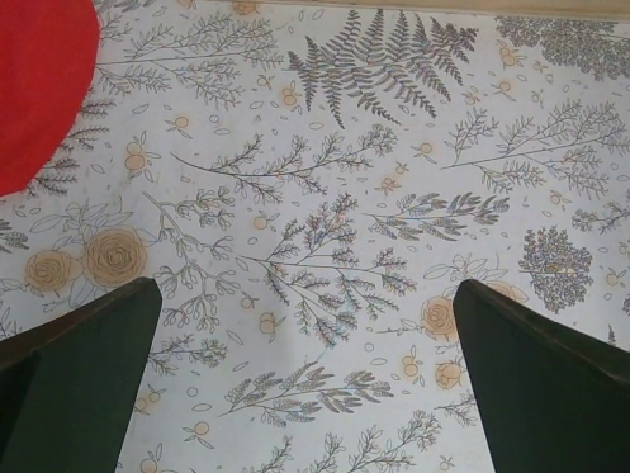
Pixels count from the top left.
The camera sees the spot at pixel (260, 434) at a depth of 0.308 m.
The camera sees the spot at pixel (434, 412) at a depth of 0.326 m.
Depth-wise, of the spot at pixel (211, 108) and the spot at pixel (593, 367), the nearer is the spot at pixel (593, 367).
